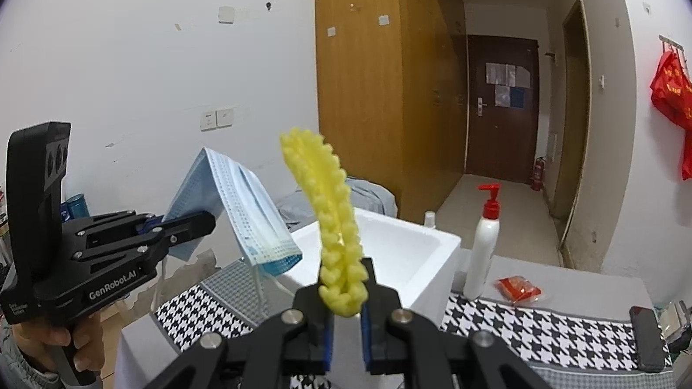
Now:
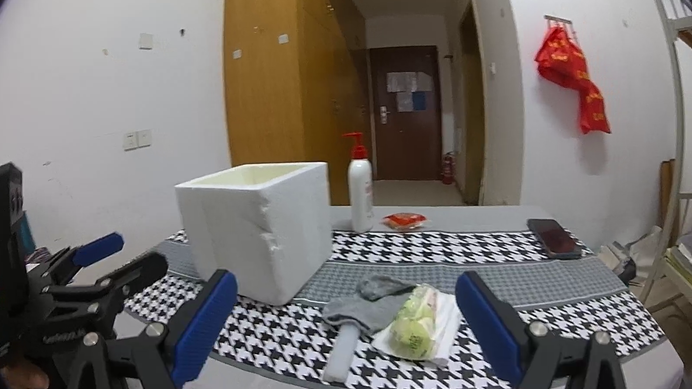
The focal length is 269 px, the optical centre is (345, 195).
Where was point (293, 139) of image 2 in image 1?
[391, 131]
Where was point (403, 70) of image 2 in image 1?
[503, 62]
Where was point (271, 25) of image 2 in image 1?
[370, 4]
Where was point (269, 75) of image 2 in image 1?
[368, 58]
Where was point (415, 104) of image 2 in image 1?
[512, 100]
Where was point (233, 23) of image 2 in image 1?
out of view
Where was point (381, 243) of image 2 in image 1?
[491, 321]
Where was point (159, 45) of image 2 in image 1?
[242, 19]
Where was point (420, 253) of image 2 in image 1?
[530, 344]
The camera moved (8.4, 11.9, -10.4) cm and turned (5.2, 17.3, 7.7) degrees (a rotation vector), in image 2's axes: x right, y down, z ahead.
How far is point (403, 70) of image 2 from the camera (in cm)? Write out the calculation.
Same point in image 1: (503, 62)
Lens distortion: too large to triangulate
Estimated depth: about 358.8 cm
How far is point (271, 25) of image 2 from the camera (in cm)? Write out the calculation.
Same point in image 1: (370, 4)
Lens distortion: too large to triangulate
Estimated depth: about 141.9 cm
